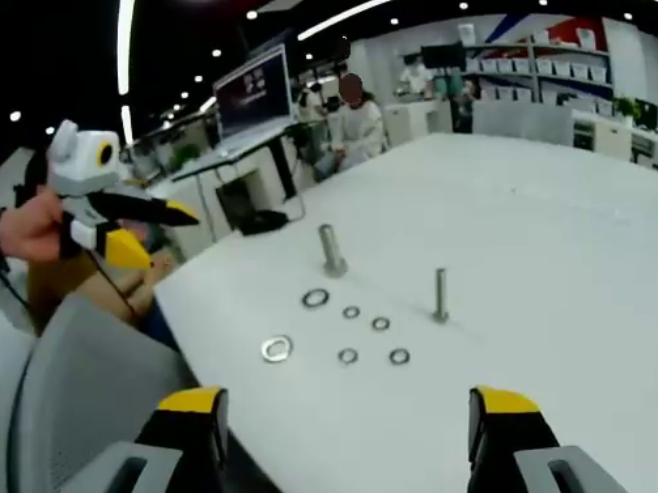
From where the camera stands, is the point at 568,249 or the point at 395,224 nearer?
the point at 568,249

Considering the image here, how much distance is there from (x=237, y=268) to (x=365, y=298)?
24.8 cm

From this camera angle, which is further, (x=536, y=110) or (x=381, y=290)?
(x=536, y=110)

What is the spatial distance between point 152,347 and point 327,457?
262mm

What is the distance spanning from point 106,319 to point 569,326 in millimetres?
495

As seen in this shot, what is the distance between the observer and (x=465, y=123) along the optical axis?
12.035 ft

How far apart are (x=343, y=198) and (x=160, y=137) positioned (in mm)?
4582

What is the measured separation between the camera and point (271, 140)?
2.143 feet

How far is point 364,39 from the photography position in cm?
390.2

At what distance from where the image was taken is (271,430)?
19.4 centimetres

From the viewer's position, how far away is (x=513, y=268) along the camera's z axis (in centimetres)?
28.2

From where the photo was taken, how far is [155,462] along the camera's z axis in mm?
47

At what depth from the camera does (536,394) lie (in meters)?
0.151

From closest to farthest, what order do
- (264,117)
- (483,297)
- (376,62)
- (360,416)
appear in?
(360,416) < (483,297) < (264,117) < (376,62)

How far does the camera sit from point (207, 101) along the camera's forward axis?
404.5cm

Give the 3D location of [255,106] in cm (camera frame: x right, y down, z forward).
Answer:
(-22.3, -43.0, 75.3)

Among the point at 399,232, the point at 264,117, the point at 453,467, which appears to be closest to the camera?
the point at 453,467

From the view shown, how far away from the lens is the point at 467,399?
17.4cm

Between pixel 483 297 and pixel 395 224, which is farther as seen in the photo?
pixel 395 224

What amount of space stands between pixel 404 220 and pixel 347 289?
0.606ft

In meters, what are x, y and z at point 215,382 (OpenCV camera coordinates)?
(-0.123, 0.143, 0.253)

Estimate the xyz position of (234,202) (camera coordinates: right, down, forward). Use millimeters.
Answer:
(-864, -418, 2437)

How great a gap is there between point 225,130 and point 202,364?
832mm
